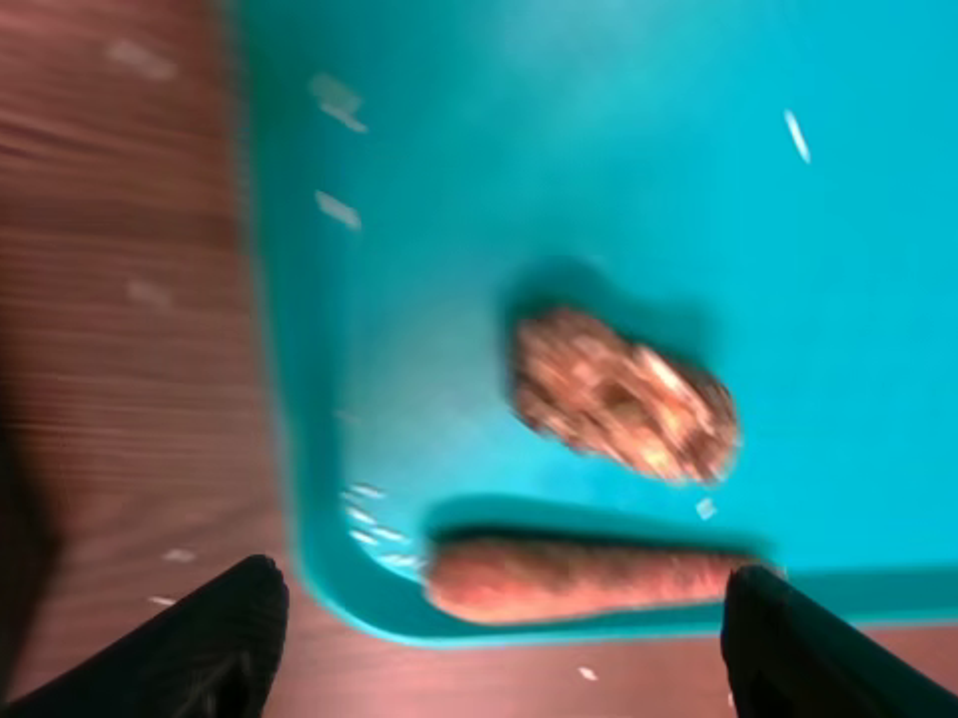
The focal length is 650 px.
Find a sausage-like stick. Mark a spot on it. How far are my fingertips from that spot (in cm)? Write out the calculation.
Where the fingertips would meet: at (500, 590), depth ≈ 9.5 cm
Sausage-like stick: at (501, 579), depth ≈ 19.7 cm
Forward = object depth - fingertip depth = 19.7 - 9.5 = 10.2 cm
Right of the fingertips ≈ -0.1 cm
Down from the fingertips ≈ 3.3 cm
Distance = √(forward² + right² + down²) = √(10.2² + (-0.1)² + 3.3²) = 10.7 cm
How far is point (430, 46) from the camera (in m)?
0.14
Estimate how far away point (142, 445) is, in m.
0.19
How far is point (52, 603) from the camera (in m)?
0.21
